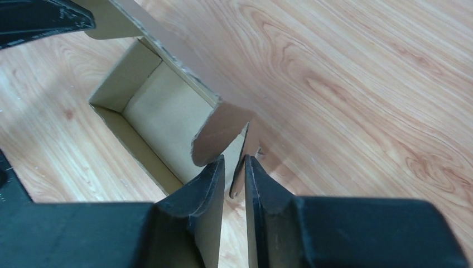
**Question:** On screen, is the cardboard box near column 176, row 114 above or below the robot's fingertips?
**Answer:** Above

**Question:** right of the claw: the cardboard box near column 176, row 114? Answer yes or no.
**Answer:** No

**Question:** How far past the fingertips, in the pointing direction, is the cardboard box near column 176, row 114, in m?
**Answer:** 0.122

